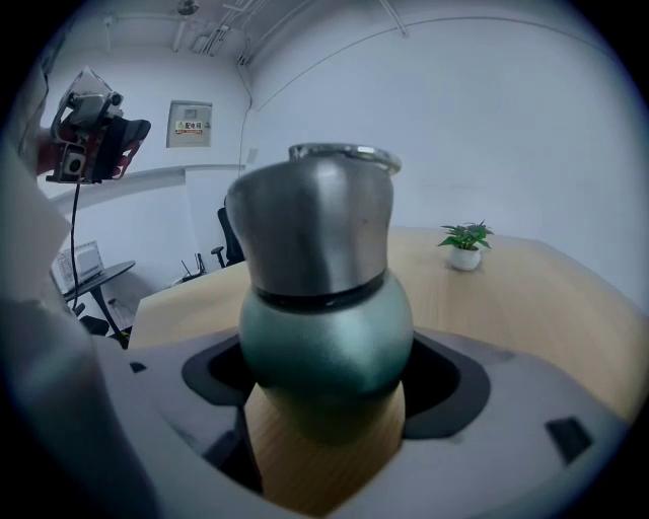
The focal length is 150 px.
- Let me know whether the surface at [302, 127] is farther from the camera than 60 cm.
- yep
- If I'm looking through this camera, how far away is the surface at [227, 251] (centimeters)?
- about 152.6 cm
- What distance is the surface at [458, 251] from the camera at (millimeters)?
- about 231 mm
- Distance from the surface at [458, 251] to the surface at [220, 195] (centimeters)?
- about 202.6 cm
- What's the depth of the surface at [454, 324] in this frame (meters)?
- about 0.139 m
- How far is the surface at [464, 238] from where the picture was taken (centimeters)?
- about 22.4 cm
